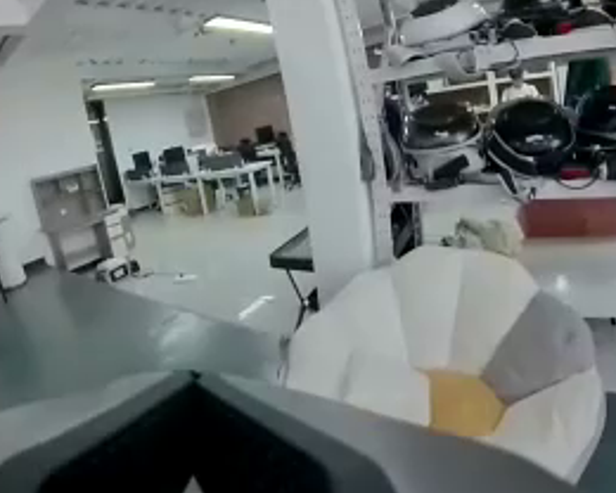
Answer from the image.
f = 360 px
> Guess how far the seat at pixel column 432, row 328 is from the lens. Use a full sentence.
Relative to the camera, the seat at pixel column 432, row 328 sits at a depth of 118 cm.
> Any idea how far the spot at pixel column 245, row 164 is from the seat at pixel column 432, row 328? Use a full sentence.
The real-world distance between the spot at pixel column 245, row 164 and the seat at pixel column 432, row 328 is approximately 458 cm.
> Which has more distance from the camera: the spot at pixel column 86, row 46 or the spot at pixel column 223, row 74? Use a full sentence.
In this photo, of the spot at pixel column 223, row 74 and the spot at pixel column 86, row 46, the more distant one is the spot at pixel column 223, row 74.
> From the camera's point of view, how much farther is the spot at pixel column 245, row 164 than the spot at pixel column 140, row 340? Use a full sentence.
Measured from the camera, the spot at pixel column 245, row 164 sits behind the spot at pixel column 140, row 340 by 345 cm.
